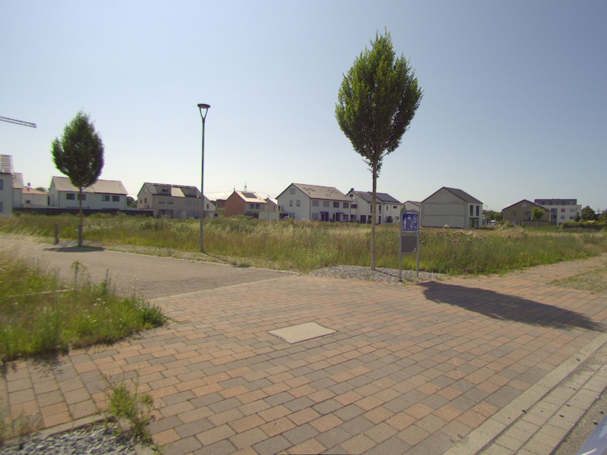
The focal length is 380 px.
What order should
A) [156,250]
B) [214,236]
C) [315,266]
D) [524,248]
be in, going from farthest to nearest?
1. [214,236]
2. [156,250]
3. [524,248]
4. [315,266]

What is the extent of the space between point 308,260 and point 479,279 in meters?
4.61

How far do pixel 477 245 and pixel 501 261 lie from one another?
3.46 feet

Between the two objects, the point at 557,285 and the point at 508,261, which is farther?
the point at 508,261

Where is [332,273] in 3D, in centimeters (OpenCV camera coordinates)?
(74, 111, 950)

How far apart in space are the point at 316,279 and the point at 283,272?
1.50m

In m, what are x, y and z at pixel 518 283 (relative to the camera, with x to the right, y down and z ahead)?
(4.96, 1.25, 8.50)

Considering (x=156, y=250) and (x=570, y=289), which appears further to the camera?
(x=156, y=250)

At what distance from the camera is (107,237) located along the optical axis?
1946 centimetres

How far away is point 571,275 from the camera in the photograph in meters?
9.82

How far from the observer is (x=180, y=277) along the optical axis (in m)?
8.35

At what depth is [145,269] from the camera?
949 cm

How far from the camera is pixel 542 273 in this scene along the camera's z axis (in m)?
9.98

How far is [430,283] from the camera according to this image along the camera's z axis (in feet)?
26.4

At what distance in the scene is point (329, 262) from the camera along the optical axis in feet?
36.8

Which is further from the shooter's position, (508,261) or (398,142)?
(508,261)

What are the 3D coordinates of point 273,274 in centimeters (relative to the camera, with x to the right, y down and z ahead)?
(-73, 111, 926)

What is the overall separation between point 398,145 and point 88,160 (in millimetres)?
14690

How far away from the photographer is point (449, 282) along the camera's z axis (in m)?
8.29

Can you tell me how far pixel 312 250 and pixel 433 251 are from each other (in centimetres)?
374

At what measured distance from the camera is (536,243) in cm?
1422

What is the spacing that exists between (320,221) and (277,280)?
64.0m

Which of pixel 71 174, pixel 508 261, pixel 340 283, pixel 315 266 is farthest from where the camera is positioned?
pixel 71 174
